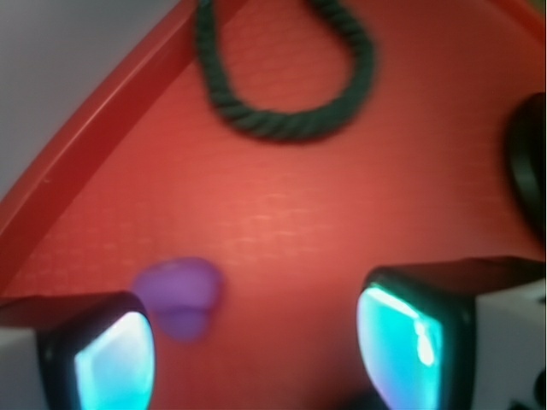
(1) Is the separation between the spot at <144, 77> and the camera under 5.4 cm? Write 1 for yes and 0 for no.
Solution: 0
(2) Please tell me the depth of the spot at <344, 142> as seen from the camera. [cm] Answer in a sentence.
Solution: From the lens, the spot at <344, 142> is about 13.0 cm away.
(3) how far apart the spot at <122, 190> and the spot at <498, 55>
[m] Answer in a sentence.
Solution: The 3D distance between the spot at <122, 190> and the spot at <498, 55> comes to 0.209 m.
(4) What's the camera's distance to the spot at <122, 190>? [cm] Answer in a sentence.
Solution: The range from the camera to the spot at <122, 190> is 12.9 cm.
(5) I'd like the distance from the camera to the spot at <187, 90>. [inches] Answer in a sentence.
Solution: The depth of the spot at <187, 90> is 5.5 in.
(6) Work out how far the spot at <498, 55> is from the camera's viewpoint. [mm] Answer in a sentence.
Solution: The range from the camera to the spot at <498, 55> is 138 mm.
